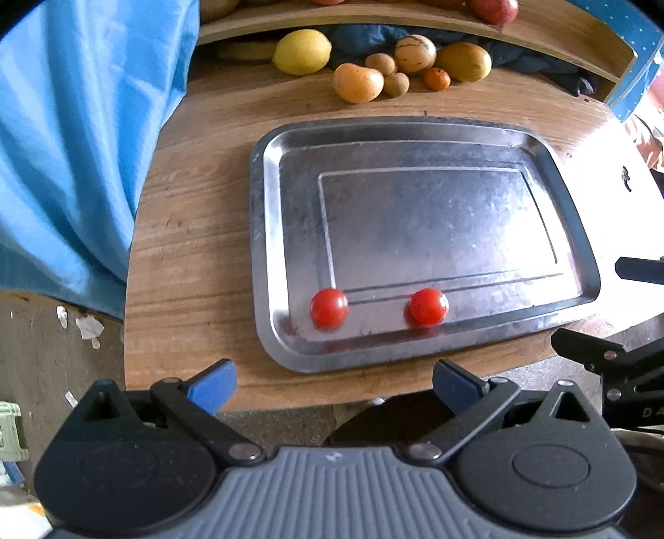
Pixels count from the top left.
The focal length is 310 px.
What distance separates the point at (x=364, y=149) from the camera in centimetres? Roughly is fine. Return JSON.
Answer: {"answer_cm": 27}
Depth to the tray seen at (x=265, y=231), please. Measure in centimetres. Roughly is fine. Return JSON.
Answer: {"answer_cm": 23}
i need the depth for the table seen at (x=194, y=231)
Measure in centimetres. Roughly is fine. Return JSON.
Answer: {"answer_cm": 25}
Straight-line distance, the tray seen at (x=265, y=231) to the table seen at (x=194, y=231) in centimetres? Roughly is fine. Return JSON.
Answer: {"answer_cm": 7}
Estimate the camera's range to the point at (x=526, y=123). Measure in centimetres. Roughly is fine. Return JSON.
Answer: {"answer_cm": 29}
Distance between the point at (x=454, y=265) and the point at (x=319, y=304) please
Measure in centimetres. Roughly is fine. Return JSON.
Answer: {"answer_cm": 12}
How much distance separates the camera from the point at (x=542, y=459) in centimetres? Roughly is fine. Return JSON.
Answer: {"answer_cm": 5}
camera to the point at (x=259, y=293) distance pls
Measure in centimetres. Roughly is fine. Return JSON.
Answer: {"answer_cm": 22}
